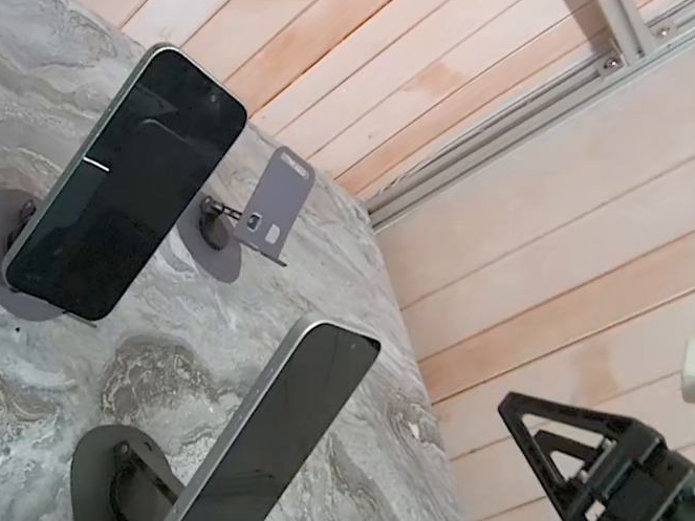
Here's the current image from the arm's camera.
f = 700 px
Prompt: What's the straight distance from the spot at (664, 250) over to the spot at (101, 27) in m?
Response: Measured point to point, the spot at (664, 250) and the spot at (101, 27) are 0.624 m apart.

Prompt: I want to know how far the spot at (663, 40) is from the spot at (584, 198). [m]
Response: The estimated distance from the spot at (584, 198) to the spot at (663, 40) is 0.183 m.

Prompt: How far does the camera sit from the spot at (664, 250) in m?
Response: The spot at (664, 250) sits 0.823 m from the camera.

